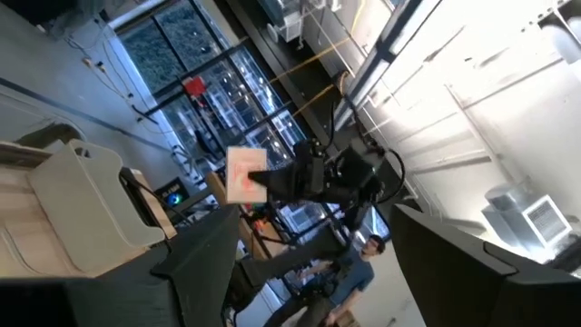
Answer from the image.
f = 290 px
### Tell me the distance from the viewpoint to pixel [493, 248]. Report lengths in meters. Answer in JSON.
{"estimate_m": 0.07}

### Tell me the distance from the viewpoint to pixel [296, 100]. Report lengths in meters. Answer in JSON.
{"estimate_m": 4.51}

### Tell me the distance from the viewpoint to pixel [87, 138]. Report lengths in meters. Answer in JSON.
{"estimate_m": 2.42}

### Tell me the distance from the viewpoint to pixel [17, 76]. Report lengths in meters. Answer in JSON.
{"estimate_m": 2.08}

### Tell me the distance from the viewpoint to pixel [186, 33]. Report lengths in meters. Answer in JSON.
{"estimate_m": 4.54}

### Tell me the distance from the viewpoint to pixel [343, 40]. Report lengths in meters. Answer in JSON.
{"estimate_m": 3.93}

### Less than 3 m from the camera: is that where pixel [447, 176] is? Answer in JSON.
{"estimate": false}

